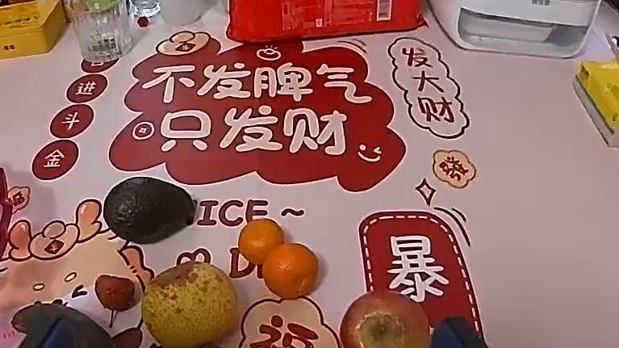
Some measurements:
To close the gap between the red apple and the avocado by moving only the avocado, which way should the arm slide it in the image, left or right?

right

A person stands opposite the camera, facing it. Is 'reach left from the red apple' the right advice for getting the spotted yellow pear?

no

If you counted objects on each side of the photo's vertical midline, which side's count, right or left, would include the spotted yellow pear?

left

